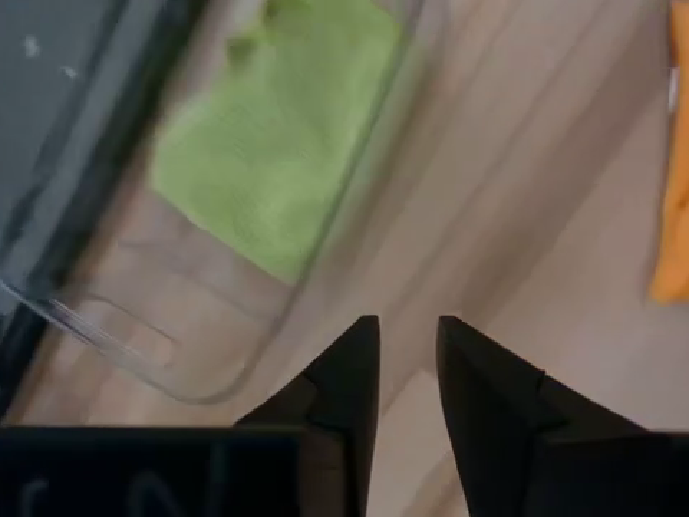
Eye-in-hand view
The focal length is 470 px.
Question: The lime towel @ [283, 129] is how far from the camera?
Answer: about 272 mm

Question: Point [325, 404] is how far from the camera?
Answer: about 65 mm

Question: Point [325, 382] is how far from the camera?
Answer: about 72 mm

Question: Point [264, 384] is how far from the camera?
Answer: about 316 mm

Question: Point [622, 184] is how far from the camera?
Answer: about 240 mm

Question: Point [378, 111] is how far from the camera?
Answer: about 265 mm

